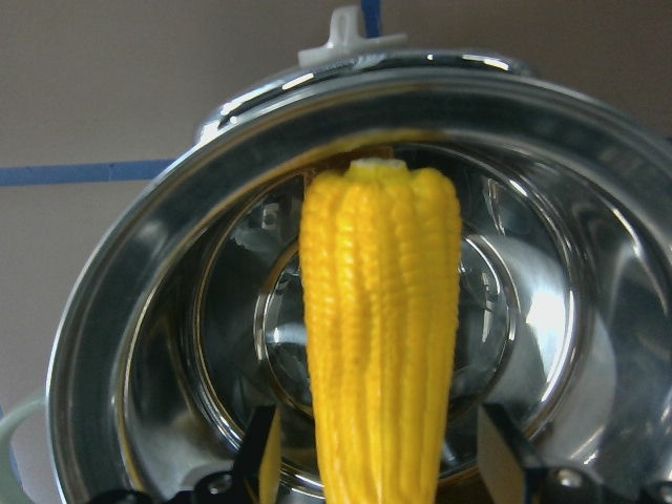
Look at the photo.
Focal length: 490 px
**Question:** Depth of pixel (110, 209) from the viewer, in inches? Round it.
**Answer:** 11in

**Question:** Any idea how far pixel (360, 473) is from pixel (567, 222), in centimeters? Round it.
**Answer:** 13cm

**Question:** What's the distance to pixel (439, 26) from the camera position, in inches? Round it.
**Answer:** 10in

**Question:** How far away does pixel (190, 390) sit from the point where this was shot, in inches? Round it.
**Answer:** 9in

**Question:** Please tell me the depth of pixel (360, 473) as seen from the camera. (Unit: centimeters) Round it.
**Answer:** 17cm

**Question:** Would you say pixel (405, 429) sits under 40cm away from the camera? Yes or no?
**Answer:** yes

